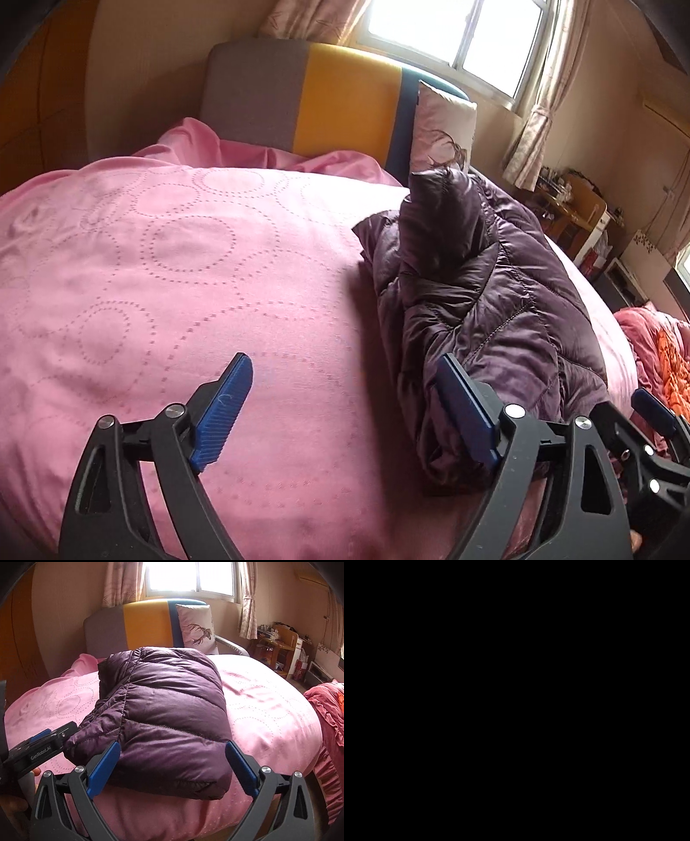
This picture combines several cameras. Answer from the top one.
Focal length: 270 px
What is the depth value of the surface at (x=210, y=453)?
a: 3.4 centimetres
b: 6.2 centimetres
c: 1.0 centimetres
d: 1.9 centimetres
b
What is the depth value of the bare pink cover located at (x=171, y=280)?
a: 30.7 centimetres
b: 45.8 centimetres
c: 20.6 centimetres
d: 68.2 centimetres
c
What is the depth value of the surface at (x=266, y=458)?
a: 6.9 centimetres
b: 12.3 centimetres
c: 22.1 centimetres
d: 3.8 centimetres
b
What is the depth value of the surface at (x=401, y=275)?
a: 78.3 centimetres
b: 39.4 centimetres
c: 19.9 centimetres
c
